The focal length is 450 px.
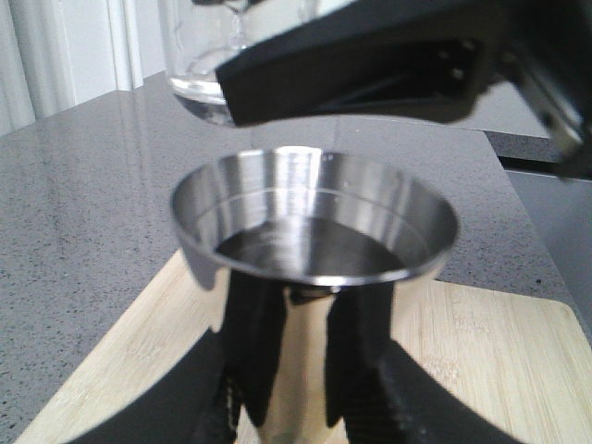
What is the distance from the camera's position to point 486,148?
65.6 cm

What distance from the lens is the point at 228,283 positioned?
7.3 centimetres

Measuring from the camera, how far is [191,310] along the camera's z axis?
0.281m

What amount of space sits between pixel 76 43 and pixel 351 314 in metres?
0.761

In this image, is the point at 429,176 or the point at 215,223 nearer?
the point at 215,223

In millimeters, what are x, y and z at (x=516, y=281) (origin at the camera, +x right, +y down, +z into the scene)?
(174, 62, 364)

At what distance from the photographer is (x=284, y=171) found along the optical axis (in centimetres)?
14.0

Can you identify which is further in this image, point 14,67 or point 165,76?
point 165,76

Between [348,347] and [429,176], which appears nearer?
[348,347]

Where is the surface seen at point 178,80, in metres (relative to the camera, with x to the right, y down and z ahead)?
(-0.032, -0.033, 0.124)

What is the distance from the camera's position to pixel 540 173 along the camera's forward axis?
745mm

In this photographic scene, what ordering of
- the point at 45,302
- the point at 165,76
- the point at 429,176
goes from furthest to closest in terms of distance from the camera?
1. the point at 165,76
2. the point at 429,176
3. the point at 45,302

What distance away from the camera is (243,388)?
89mm

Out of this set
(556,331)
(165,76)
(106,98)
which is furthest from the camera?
(165,76)

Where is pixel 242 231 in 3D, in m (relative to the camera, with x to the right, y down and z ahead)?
(-0.016, 0.009, 0.139)

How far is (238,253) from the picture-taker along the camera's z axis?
0.138 m

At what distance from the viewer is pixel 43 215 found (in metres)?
0.408

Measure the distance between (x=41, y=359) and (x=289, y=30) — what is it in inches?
9.87

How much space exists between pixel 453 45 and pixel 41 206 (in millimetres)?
413

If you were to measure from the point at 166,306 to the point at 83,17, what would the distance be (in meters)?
0.598

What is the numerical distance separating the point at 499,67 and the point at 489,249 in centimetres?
32.1

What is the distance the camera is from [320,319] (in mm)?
71

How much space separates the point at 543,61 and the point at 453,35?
0.023m
